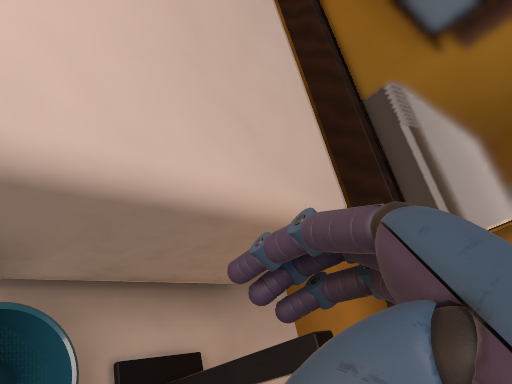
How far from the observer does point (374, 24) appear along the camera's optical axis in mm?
635

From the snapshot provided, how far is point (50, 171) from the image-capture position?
213 millimetres

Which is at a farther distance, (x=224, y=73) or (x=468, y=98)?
(x=468, y=98)

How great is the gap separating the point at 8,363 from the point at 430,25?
0.603 meters

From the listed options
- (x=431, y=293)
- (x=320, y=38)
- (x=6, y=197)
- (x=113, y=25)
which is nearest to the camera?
(x=431, y=293)

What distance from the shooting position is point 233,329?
0.469 m

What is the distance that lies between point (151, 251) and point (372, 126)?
39.9cm

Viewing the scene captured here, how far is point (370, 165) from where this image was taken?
1.890 feet

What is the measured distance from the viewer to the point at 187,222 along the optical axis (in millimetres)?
296

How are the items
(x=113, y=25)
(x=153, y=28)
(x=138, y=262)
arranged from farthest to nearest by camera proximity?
(x=138, y=262)
(x=153, y=28)
(x=113, y=25)

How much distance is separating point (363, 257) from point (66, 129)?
16.0cm

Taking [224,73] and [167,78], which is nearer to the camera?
[167,78]

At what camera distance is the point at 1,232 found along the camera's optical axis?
9.81 inches

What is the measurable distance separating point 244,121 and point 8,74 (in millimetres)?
175

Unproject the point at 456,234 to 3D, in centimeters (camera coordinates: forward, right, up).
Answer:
(10.0, 4.8, -1.0)

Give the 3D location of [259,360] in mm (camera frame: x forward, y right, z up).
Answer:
(291, 2, -116)

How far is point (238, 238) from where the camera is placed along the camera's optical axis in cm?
34.7

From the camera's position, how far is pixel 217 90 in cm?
33.6

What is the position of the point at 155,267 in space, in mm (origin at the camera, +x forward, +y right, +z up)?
(365, -87, -65)

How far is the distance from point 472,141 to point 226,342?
0.371 m

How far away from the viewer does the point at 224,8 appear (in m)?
0.415

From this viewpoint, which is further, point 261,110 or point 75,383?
point 261,110

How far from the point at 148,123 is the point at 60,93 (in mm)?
54
